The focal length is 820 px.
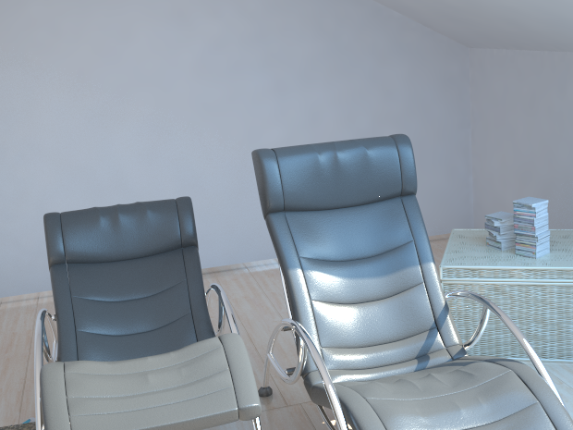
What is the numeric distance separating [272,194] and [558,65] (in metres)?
2.47

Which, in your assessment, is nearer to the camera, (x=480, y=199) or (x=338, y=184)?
(x=338, y=184)

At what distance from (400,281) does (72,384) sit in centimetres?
150

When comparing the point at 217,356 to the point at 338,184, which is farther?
the point at 338,184

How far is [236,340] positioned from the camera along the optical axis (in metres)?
2.94

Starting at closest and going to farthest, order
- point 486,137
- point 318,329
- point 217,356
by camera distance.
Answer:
point 217,356, point 318,329, point 486,137

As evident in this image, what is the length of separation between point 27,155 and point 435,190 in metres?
3.07

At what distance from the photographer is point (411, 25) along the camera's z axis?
20.1ft

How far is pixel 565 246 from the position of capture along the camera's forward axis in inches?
174

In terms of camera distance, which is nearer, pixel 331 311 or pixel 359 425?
pixel 359 425

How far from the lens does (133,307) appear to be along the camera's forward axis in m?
3.87

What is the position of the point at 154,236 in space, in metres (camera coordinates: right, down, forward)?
(-0.66, 0.10, 4.13)

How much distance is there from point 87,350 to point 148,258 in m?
0.62

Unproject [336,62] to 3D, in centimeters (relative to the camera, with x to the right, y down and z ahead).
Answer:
(37, -113, 605)

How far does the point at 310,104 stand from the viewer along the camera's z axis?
6067mm

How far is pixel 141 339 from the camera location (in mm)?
3751

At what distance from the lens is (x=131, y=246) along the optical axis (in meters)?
4.10

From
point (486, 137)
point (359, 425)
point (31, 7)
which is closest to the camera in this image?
point (359, 425)

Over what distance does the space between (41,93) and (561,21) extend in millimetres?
3405

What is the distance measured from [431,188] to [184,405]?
13.9ft

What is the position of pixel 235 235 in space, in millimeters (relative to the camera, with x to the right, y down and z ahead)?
(-381, 150, 6142)

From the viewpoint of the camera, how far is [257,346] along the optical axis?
4.73m

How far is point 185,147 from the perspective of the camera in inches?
233
